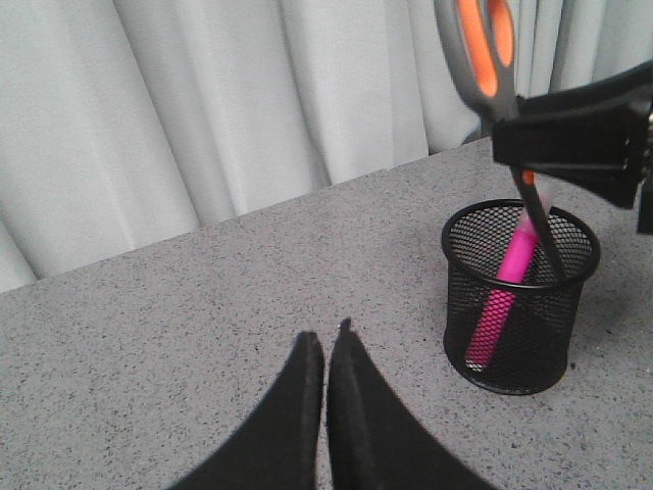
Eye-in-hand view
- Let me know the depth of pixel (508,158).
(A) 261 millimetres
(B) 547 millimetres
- (A) 261 millimetres
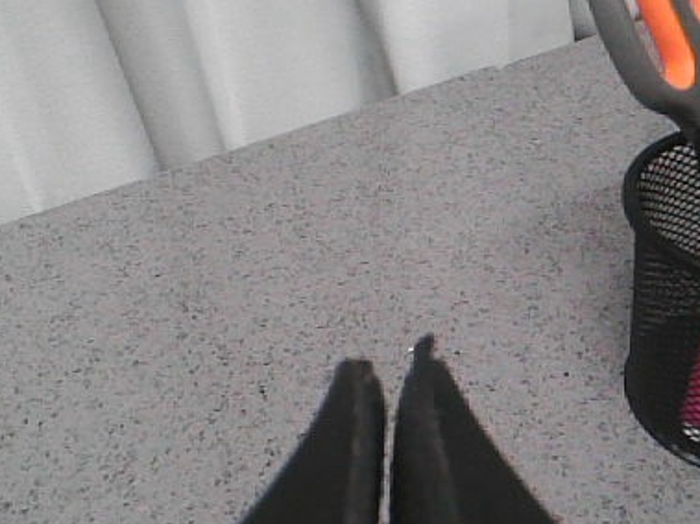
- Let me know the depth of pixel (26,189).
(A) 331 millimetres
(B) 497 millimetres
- (B) 497 millimetres
